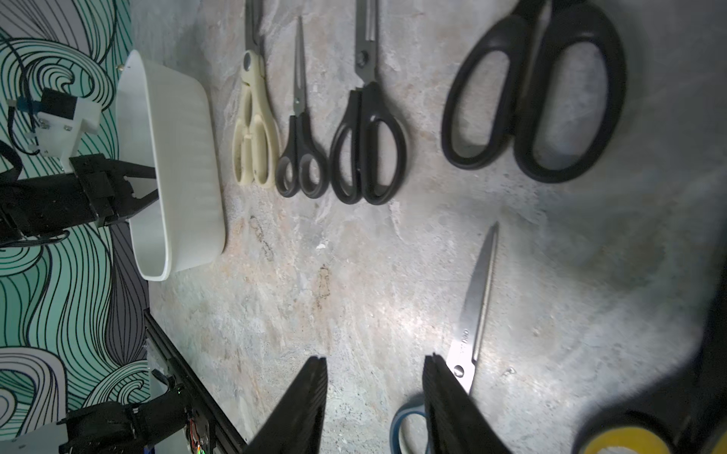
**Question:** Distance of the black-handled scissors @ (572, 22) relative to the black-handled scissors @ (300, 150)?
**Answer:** 17.5 cm

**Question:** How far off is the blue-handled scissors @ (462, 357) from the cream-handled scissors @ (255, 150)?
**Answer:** 23.7 cm

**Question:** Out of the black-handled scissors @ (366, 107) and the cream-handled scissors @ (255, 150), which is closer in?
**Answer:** the black-handled scissors

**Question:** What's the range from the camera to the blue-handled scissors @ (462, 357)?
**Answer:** 14.9 cm

